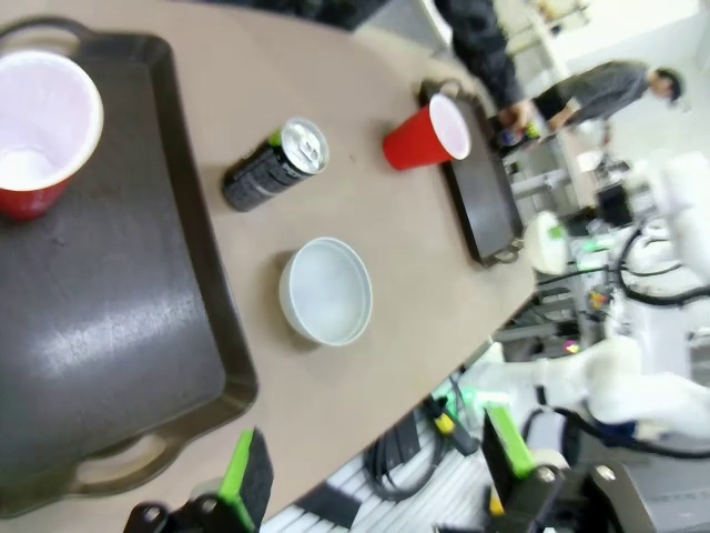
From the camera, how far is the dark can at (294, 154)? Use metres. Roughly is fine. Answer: 0.33
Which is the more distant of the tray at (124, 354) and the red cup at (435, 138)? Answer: red cup
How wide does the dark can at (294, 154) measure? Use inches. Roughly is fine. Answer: 2
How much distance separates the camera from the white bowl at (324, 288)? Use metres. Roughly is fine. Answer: 0.47
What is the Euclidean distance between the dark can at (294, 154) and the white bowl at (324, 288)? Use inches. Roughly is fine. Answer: 7
